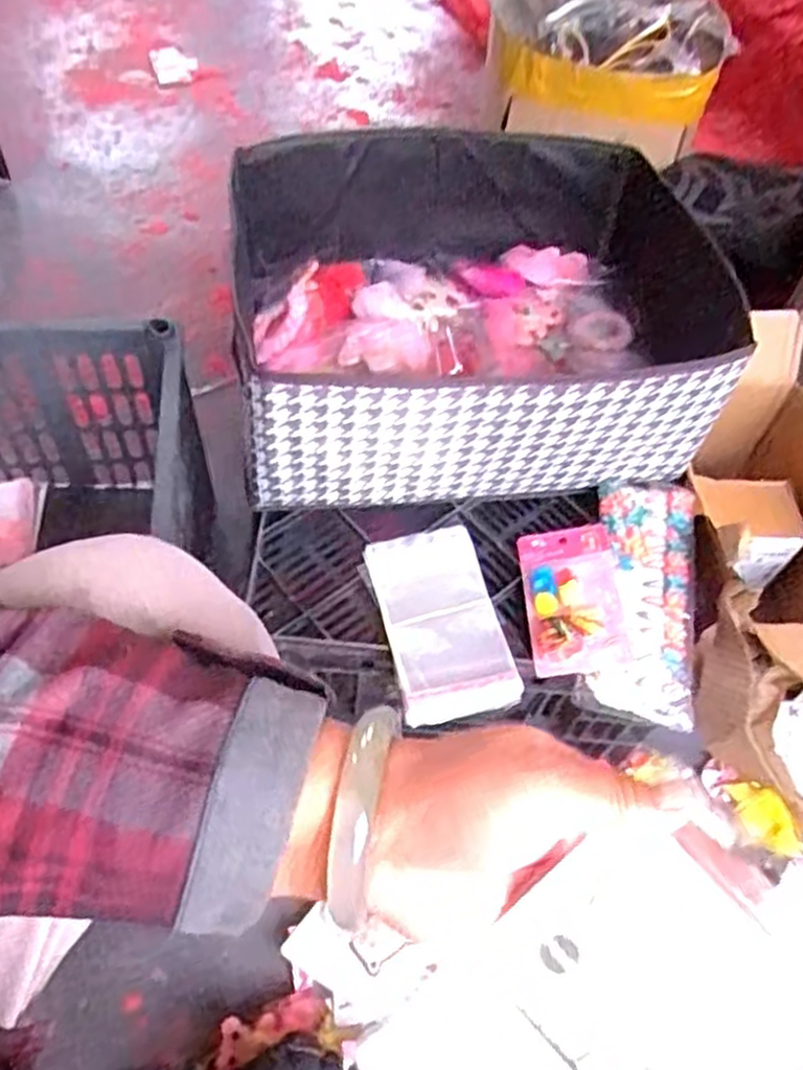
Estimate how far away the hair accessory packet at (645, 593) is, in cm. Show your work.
Edges: (653, 484), (651, 722)
Physical size ≈ 20.7 cm
Size in the image = √((653 − 651)² + (722 − 484)²) = 238 px
Focal length ≈ 800 px
Distance from the camera = focal length × physical size / size in the image = 800 × 20.7 / 238 = 69.6 cm
